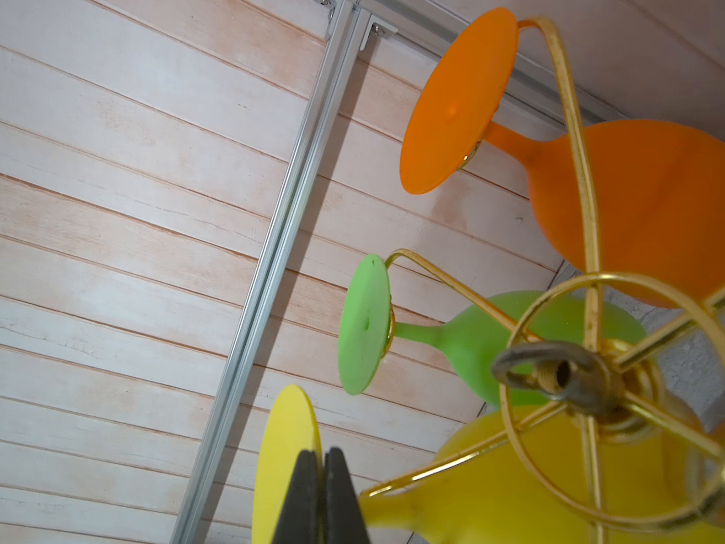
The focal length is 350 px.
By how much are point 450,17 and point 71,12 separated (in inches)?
14.52

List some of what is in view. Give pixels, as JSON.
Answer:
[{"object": "hanging orange glass", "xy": [655, 200]}]

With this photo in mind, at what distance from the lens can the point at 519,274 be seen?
0.519 meters

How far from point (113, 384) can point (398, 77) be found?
0.518 metres

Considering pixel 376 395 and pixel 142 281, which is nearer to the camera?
pixel 142 281

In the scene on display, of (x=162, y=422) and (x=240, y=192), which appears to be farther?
(x=162, y=422)

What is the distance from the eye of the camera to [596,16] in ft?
0.985

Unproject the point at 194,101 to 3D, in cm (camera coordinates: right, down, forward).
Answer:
(-18.3, -17.2, 35.4)

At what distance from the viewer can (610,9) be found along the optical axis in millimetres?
289

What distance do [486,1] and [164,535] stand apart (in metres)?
0.789

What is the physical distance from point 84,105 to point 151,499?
1.733ft

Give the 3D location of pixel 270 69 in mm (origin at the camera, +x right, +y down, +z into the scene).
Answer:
(-101, -203, 362)

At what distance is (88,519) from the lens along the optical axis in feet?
1.612

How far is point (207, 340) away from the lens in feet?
1.477

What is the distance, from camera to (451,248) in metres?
0.488

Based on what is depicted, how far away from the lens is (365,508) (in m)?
0.073

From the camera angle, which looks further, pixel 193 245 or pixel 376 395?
pixel 376 395

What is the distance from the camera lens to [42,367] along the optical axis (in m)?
0.408
